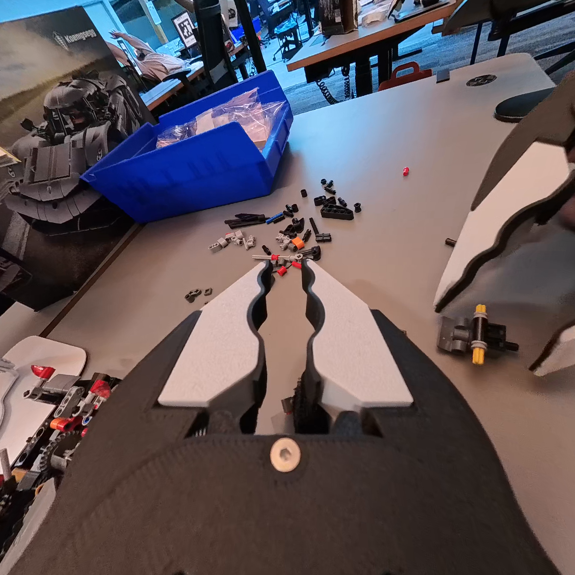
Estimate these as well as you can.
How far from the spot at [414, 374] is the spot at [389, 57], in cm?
269.1 centimetres

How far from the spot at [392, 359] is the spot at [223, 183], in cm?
34.3 centimetres

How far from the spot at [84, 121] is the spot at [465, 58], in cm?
305.2 centimetres

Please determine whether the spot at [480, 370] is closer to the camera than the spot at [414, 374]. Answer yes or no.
no

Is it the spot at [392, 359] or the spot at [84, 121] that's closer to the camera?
the spot at [392, 359]

